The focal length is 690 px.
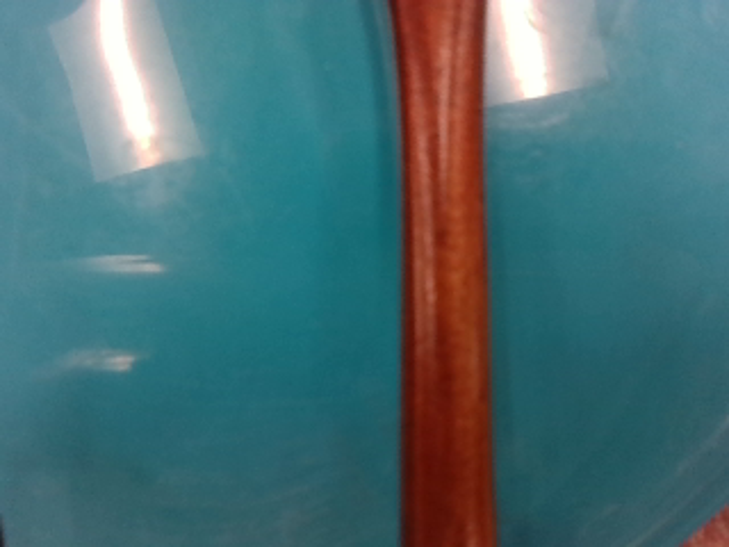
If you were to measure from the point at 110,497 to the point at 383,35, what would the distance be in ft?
0.193

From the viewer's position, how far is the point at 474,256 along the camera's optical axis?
0.069m

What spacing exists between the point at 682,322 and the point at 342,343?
3.7 cm

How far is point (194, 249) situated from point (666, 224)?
0.169 ft

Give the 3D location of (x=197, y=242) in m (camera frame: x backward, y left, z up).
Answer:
(-0.076, 0.020, 0.003)

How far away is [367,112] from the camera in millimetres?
75

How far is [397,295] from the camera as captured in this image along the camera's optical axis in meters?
0.076

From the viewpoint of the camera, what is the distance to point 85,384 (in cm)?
7.7

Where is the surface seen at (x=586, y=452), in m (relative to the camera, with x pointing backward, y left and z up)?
(-0.077, -0.023, -0.020)

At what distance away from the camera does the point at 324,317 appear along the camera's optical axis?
77 mm

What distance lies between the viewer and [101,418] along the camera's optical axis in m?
0.077

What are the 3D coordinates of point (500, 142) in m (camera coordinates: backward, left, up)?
(-0.075, -0.013, 0.014)

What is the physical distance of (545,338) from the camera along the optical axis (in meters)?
0.077

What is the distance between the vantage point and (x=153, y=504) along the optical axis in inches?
3.08

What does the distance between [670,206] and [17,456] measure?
0.077 meters

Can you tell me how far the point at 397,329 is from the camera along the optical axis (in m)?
0.077
